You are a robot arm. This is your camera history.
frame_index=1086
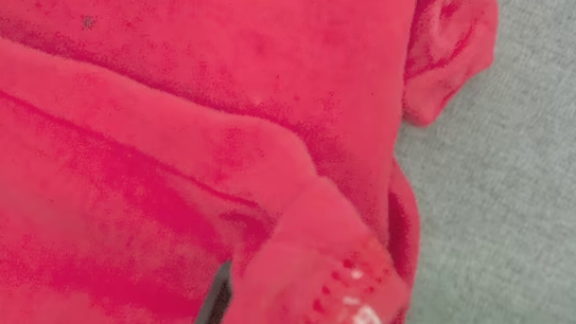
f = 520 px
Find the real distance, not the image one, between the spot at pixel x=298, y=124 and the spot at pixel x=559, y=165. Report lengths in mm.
84
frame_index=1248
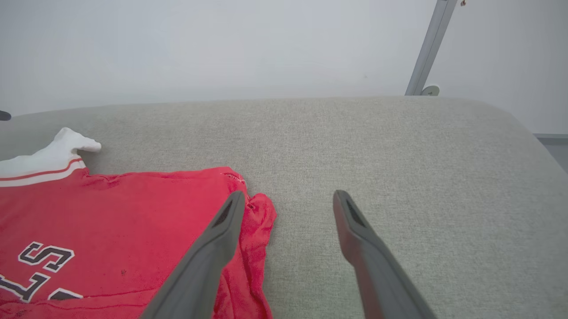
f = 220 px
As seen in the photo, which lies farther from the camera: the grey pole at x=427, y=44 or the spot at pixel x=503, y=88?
spot at pixel x=503, y=88
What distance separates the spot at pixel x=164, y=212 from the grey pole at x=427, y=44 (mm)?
577
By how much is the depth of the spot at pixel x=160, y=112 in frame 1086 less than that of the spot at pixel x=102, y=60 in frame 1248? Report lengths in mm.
369
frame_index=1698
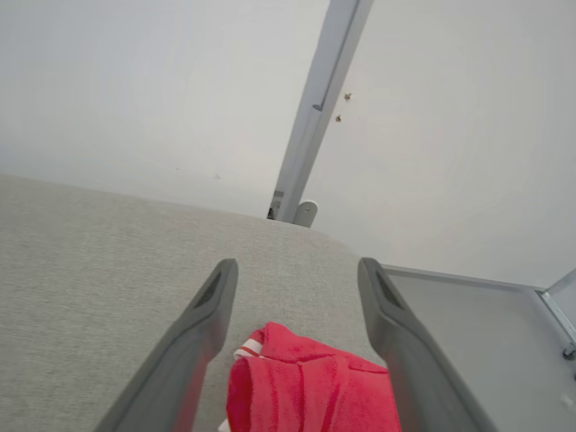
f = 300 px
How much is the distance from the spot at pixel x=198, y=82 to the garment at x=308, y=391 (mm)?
408
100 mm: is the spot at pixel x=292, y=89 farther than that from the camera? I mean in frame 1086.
yes
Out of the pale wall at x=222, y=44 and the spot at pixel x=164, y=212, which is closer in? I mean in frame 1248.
spot at pixel x=164, y=212
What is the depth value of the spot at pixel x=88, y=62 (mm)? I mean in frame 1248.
511
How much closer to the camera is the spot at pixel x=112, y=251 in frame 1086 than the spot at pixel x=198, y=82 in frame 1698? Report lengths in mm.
281
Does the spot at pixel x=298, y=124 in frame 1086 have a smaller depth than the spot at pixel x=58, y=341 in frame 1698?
yes
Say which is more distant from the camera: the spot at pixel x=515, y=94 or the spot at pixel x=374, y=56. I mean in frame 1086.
spot at pixel x=515, y=94
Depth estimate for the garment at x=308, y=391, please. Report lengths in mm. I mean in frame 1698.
215
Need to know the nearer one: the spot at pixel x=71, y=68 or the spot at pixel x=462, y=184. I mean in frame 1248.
spot at pixel x=462, y=184
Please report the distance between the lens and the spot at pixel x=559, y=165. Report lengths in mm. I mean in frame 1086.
170
